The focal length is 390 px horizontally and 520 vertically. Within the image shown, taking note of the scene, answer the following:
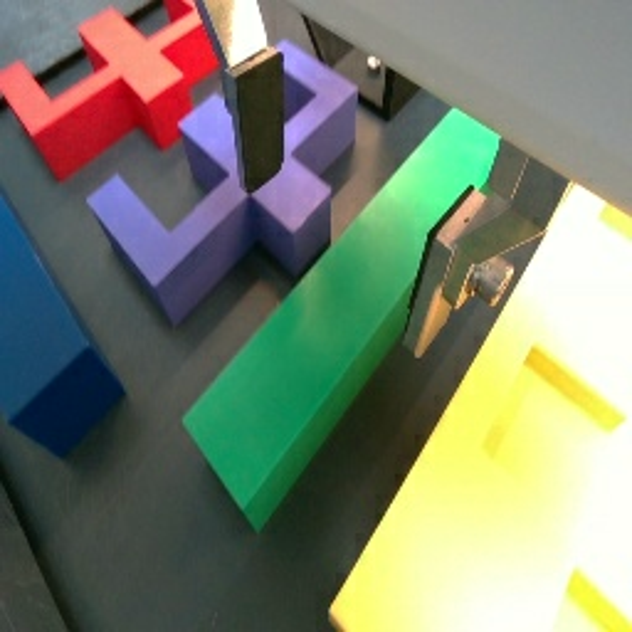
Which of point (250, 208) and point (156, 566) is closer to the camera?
point (156, 566)

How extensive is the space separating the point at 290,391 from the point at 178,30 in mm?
236

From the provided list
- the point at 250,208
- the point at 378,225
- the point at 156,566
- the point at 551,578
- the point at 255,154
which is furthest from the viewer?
the point at 250,208

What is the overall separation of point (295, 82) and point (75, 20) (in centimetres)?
20.6

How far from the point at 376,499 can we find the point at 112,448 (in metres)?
0.127

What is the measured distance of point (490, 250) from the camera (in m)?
0.101

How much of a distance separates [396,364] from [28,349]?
0.170m

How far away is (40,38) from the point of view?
305mm

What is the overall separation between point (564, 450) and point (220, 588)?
0.137 metres

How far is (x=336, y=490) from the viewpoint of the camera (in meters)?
0.174

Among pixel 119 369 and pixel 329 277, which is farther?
pixel 119 369

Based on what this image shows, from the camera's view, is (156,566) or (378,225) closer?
(156,566)

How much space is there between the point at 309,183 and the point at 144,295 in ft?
0.348

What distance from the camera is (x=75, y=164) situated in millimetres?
265

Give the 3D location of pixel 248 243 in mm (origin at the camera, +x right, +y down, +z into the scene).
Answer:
(-36, -34, 229)

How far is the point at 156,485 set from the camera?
17.8 cm

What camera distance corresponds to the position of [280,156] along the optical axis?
5.80 inches

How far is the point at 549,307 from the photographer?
146 mm

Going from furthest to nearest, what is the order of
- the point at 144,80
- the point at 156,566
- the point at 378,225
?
the point at 144,80 > the point at 378,225 > the point at 156,566

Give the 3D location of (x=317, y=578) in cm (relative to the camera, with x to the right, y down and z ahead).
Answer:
(0.4, 8.1, 16.0)

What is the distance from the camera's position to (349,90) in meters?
0.244

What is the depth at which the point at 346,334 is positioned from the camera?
164 mm

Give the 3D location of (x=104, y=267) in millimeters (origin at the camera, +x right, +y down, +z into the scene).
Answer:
(-123, -23, 232)
